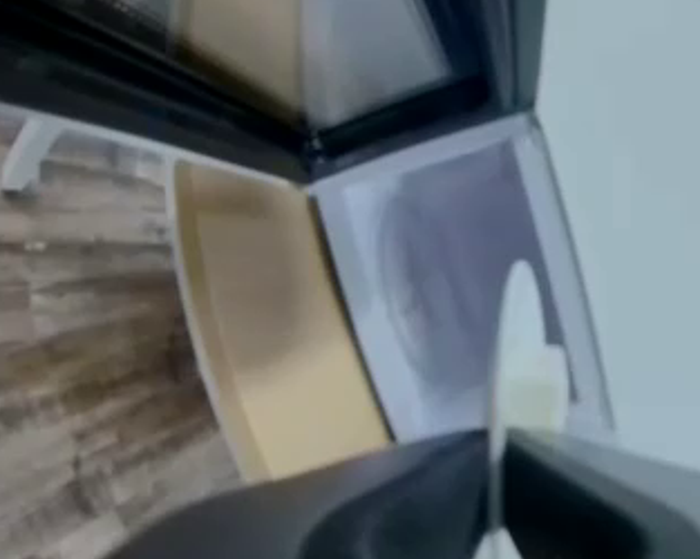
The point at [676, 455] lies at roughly 81.4 centimetres from the camera.
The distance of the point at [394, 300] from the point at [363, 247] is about 6.2 centimetres.
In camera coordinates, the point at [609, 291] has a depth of 90.7 centimetres.
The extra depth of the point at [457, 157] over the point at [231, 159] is 6.1 centimetres.
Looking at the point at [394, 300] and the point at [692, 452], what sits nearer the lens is the point at [394, 300].
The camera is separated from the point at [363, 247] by 34.4 centimetres.
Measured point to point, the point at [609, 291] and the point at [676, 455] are 76.7 centimetres apart.
